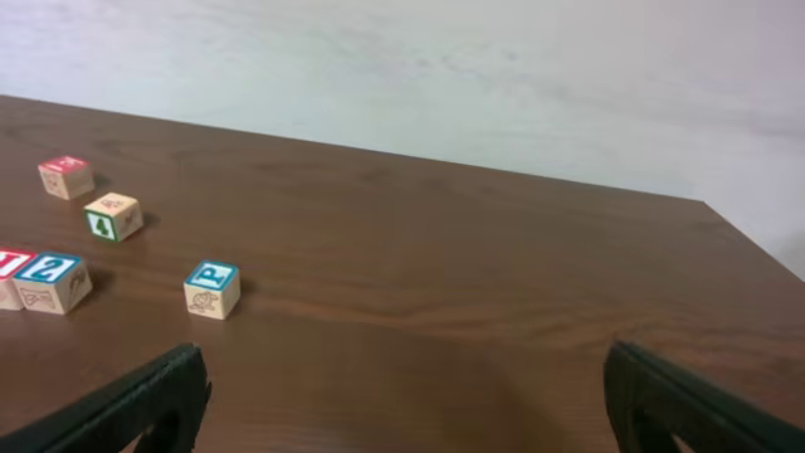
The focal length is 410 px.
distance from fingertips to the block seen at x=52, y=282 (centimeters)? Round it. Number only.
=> 30
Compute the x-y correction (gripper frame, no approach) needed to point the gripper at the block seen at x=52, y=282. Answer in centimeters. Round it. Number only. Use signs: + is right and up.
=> -24, -8
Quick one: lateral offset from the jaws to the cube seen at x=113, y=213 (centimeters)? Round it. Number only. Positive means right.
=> -25
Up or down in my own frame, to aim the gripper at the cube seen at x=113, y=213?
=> down
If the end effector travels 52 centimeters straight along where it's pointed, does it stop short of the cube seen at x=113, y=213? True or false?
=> False.
